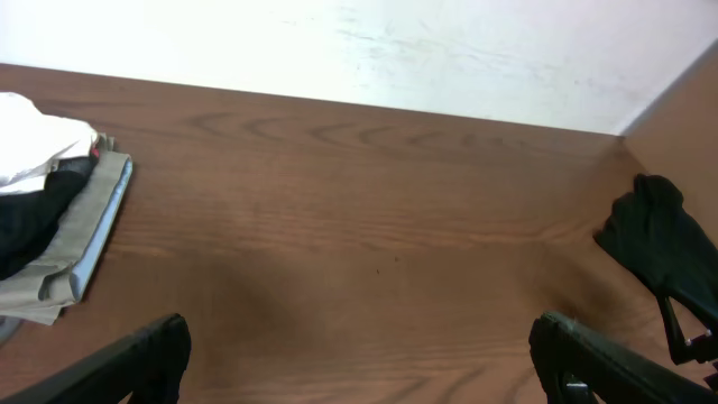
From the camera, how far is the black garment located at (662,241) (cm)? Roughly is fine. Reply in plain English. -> Roughly 73cm from the viewpoint.
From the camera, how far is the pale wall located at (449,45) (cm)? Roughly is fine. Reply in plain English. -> I'd say 69cm.
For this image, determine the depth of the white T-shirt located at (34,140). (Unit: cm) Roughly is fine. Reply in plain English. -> 37cm or so.
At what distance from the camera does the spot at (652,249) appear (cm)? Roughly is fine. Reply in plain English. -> I'd say 70cm.
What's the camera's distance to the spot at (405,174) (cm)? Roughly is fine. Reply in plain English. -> 66cm, roughly.
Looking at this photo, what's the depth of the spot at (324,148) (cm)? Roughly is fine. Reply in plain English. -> About 64cm.
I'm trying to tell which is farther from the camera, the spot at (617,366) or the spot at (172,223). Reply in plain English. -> I'd go with the spot at (172,223).
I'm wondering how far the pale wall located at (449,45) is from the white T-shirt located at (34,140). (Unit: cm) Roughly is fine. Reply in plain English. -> Roughly 64cm.
